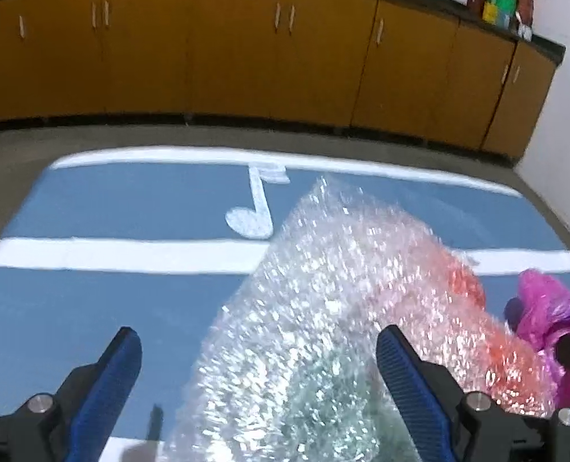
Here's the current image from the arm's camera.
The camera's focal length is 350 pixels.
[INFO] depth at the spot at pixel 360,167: 334 millimeters
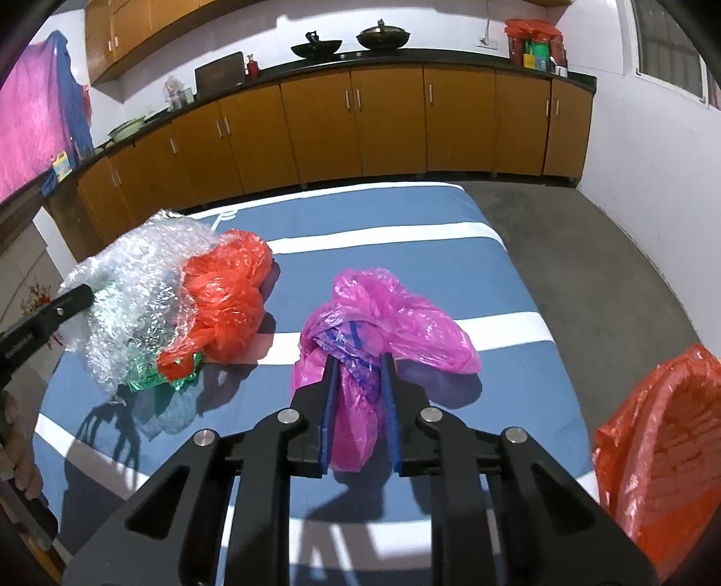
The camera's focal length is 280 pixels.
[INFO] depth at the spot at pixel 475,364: 141 millimeters
